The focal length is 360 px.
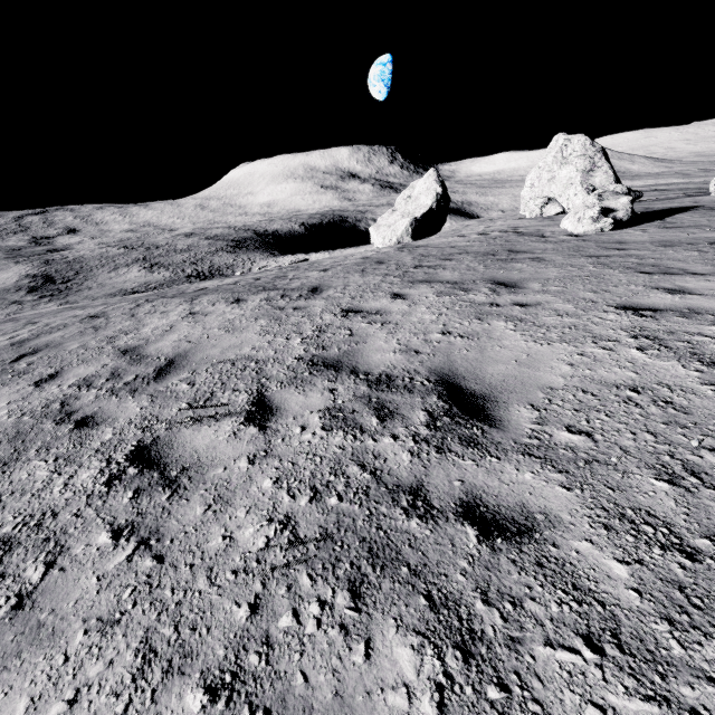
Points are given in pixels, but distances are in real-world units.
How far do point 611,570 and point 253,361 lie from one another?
426cm

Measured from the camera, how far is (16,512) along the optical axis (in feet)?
8.72

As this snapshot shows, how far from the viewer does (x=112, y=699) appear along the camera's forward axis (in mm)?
1484

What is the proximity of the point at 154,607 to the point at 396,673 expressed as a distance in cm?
126

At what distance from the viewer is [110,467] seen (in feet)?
9.94

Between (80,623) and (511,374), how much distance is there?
3.60 metres

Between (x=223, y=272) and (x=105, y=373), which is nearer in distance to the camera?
(x=105, y=373)

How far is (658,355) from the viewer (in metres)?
3.46

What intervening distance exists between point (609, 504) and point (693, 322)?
3.29 m

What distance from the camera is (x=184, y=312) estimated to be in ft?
28.1

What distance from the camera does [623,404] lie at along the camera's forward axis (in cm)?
286

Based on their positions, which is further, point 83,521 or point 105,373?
point 105,373

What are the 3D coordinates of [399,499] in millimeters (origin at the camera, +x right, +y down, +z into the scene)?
(267, 908, 2279)

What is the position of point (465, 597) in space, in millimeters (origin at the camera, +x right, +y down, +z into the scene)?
(507, 1127, 1681)

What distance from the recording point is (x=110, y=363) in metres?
5.66

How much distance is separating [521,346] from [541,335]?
1.33 ft

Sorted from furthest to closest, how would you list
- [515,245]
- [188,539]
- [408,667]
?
1. [515,245]
2. [188,539]
3. [408,667]

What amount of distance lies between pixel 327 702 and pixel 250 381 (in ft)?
10.8

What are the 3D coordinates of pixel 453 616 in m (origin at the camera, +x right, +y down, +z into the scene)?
(0.43, 1.17, 1.61)

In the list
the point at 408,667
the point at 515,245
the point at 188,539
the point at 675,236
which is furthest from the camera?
the point at 515,245

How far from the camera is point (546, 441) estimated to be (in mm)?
2590

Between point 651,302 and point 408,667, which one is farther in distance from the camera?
point 651,302

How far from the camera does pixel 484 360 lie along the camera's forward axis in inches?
154
